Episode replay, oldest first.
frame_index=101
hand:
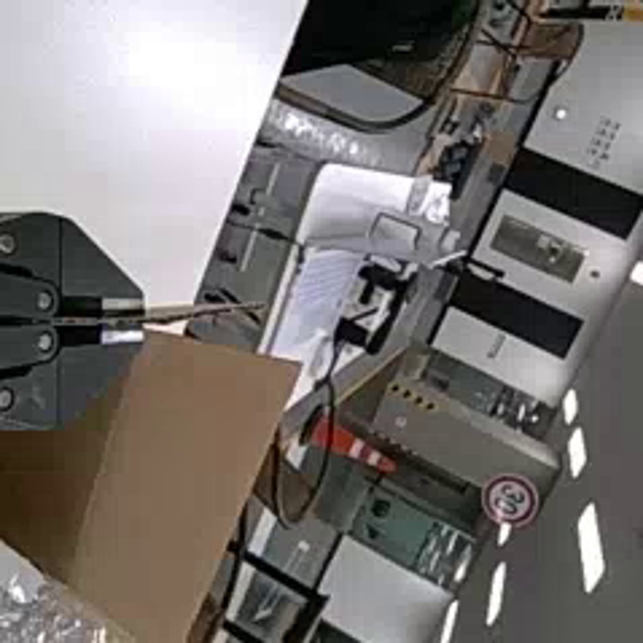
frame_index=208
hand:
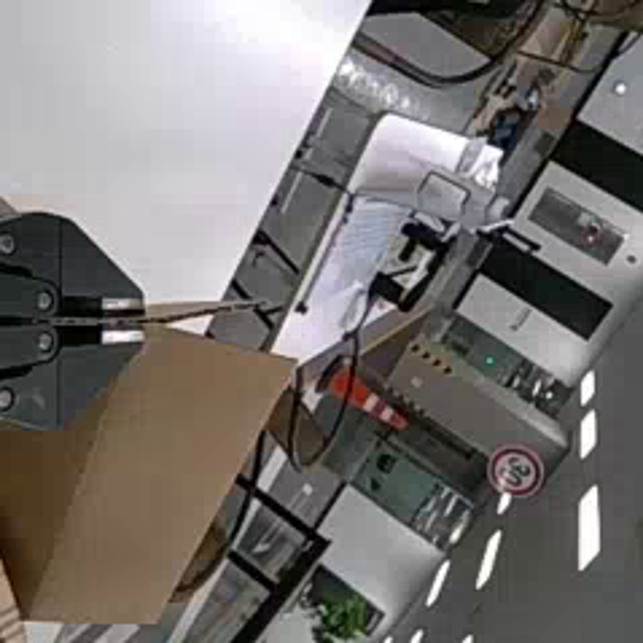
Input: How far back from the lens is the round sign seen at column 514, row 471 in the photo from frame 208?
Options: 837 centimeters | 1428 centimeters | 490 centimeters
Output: 490 centimeters
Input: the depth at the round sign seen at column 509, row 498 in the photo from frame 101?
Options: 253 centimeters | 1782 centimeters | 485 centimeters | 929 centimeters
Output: 485 centimeters
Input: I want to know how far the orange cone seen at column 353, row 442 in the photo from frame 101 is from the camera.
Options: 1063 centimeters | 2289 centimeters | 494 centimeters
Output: 494 centimeters
